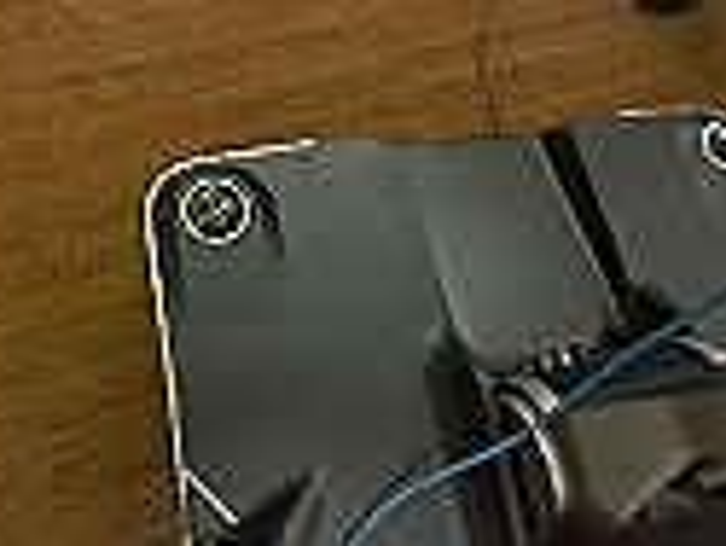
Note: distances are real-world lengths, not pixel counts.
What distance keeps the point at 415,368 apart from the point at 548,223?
0.22m

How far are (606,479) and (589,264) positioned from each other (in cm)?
26.7

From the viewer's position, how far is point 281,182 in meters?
0.46

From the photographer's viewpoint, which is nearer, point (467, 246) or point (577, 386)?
point (577, 386)

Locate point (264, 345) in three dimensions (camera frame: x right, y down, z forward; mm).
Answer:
(-77, 57, 422)

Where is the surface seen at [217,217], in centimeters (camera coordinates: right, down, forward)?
(-11.7, -4.5, 43.6)

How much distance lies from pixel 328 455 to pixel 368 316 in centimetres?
11.3

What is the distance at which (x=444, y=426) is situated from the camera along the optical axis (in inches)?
16.34

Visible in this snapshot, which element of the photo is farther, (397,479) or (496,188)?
(496,188)

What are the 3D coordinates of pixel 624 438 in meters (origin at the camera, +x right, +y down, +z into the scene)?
(0.150, 0.095, 0.292)

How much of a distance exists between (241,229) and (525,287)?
0.27 m

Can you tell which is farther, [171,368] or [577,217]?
[577,217]

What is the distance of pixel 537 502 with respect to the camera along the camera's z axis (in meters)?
0.35

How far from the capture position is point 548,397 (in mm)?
348

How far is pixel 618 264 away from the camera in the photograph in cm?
50.0

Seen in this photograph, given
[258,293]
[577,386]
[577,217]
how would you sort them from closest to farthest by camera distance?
[577,386] < [258,293] < [577,217]

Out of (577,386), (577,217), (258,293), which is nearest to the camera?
(577,386)

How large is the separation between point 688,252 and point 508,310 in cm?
20.7

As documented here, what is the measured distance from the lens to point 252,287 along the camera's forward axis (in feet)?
1.42

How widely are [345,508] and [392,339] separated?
0.13m

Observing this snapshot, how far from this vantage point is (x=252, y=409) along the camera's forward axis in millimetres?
408

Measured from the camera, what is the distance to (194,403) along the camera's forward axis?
404 mm

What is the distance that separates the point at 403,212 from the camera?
1.550ft
